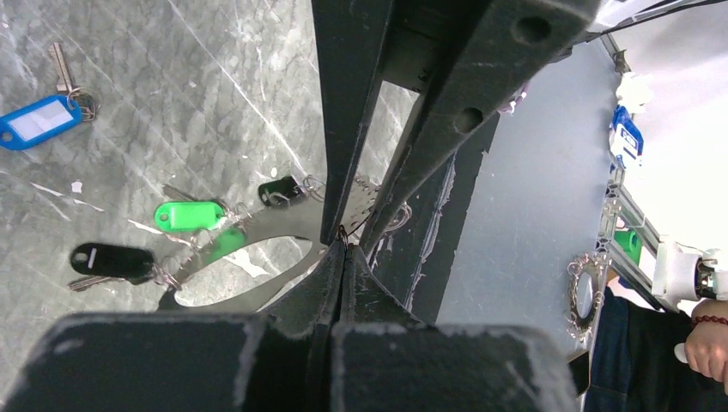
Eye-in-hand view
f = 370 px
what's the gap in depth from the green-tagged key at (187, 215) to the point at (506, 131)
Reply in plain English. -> The point at (506, 131) is more remote from the camera than the green-tagged key at (187, 215) by 25.0 centimetres.
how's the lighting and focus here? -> brightly lit, a bit blurry in places
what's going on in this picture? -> a black gripper is over a grey marbled surface with tagged keys and a shiny curved metal piece on it, and part of a person shows at the right edge.
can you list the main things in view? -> gripper, tagged keys, shiny metal piece, marbled surface, person's hand
